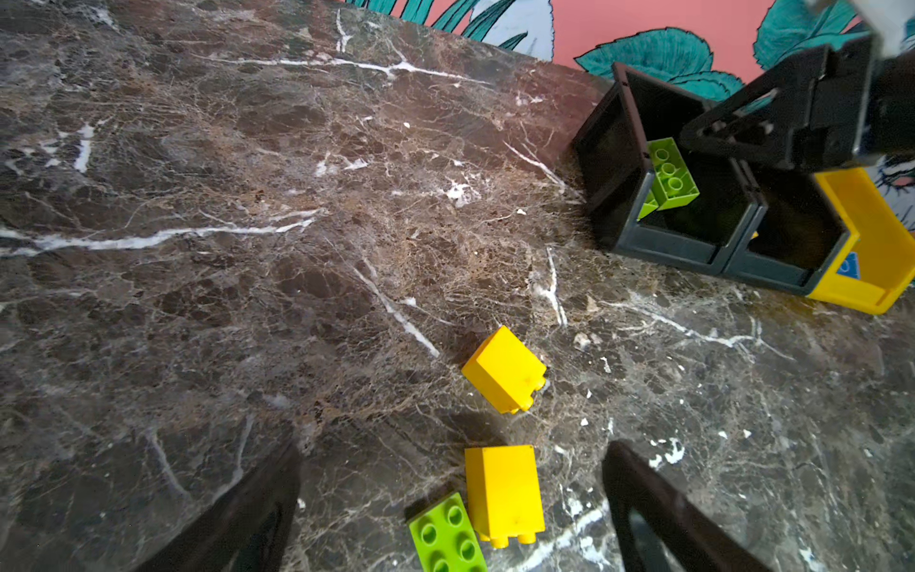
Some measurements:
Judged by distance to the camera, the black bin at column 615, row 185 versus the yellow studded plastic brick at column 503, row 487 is farther.
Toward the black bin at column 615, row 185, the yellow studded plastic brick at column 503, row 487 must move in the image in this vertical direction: up.
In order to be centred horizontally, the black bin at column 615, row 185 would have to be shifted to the left.
